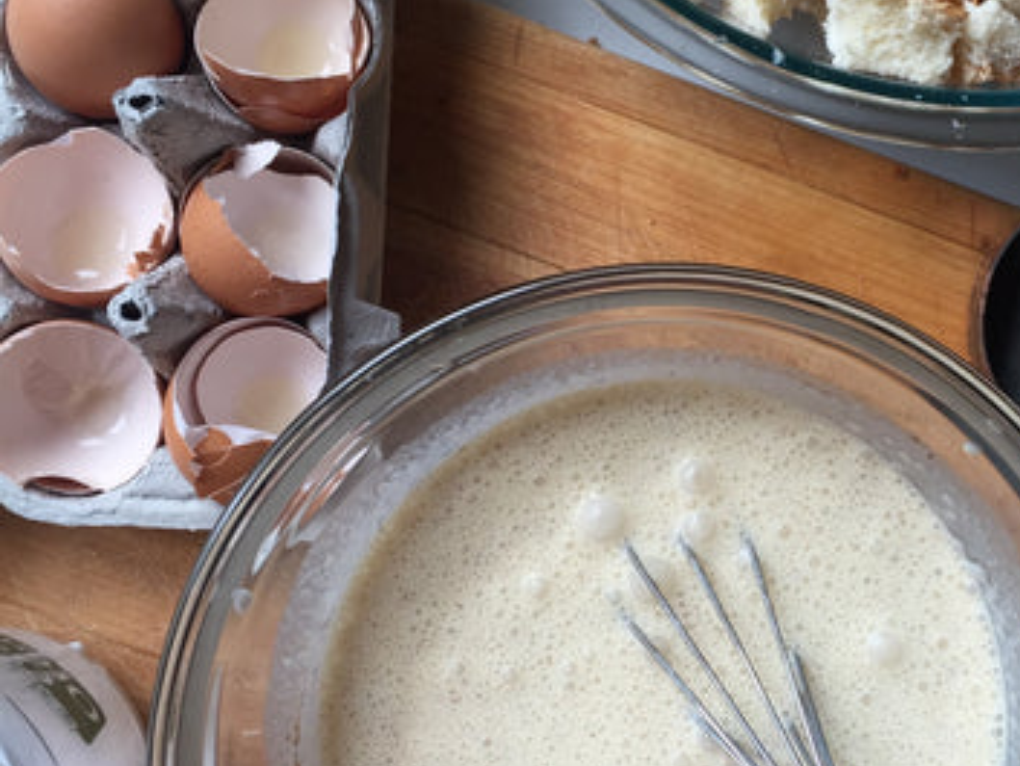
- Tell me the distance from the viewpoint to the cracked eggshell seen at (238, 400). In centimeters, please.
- 61.9 centimeters
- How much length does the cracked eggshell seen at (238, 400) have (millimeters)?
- 47 millimeters
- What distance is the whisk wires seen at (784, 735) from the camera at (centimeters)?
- 59.9 centimeters
